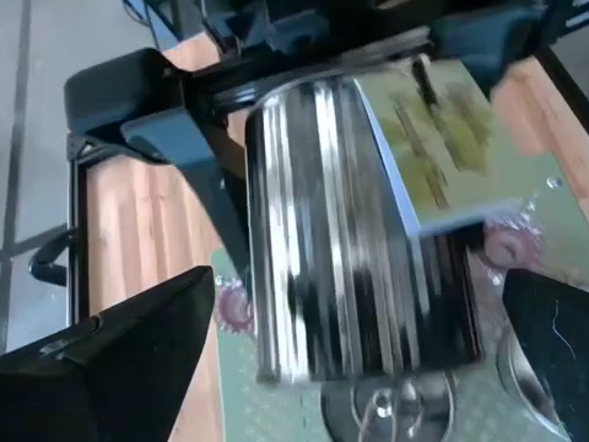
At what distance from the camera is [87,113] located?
6.52 inches

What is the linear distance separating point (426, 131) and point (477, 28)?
0.061 meters

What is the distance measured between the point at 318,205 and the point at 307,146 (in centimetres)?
2.3

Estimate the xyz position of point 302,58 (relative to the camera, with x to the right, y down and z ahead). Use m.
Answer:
(0.004, -0.068, 0.166)

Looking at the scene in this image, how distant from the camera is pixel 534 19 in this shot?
0.509ft

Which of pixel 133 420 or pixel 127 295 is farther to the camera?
pixel 127 295

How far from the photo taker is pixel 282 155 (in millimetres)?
145

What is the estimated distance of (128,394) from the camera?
0.072 meters

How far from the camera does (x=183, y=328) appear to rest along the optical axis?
91mm

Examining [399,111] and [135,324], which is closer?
[135,324]

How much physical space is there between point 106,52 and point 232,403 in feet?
8.358

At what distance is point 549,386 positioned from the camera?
85 millimetres

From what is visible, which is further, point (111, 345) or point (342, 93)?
point (342, 93)

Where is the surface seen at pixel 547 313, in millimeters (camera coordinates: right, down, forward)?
(57, 21, 85)

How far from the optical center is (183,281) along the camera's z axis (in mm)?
96

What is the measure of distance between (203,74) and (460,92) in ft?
0.340

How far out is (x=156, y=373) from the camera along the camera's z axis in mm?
81
